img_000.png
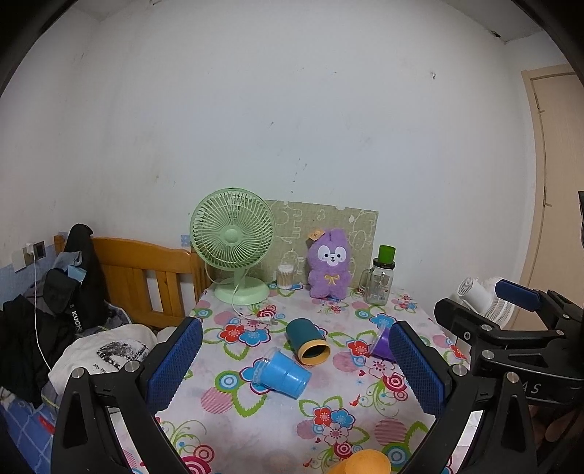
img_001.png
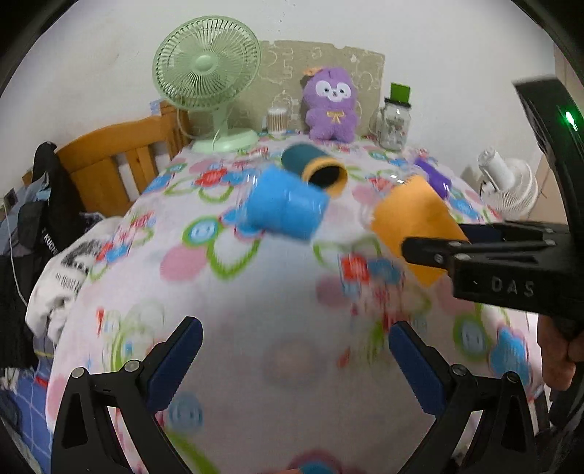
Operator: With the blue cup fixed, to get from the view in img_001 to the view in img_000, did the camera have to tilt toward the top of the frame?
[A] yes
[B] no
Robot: [A] yes
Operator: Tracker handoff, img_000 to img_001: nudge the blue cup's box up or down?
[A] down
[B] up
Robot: [B] up
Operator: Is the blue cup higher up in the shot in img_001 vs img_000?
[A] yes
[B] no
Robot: [A] yes
